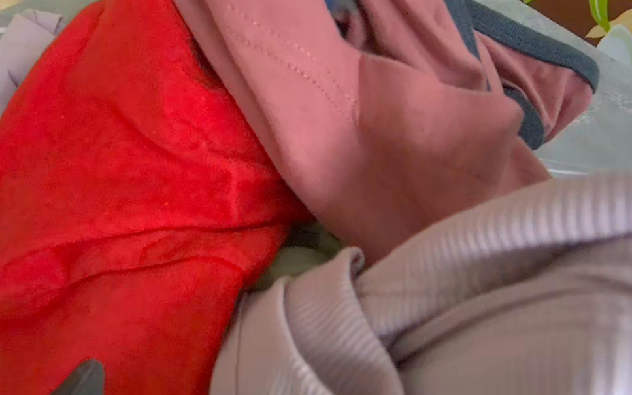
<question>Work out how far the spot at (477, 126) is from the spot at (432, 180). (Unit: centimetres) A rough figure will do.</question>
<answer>2 cm</answer>
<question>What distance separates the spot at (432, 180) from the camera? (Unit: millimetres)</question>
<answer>137 mm</answer>
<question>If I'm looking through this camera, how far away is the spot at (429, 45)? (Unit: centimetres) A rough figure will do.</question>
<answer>15 cm</answer>
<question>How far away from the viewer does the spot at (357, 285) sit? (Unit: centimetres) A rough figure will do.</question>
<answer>10 cm</answer>
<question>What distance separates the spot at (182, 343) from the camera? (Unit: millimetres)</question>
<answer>126 mm</answer>
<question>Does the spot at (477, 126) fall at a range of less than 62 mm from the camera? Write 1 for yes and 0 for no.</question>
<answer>0</answer>
